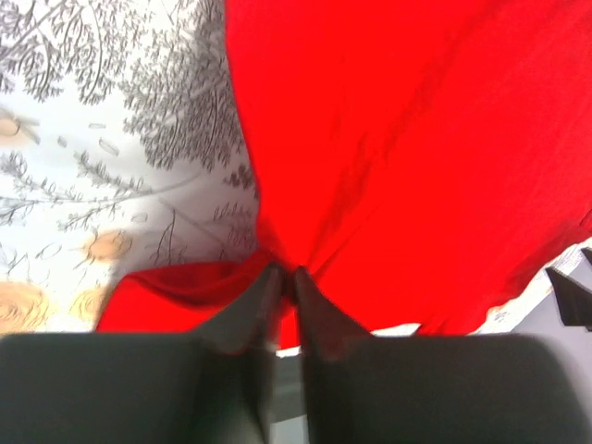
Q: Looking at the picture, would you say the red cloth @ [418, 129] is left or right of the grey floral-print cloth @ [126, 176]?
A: right
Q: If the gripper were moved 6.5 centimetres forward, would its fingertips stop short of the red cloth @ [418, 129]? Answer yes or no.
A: yes
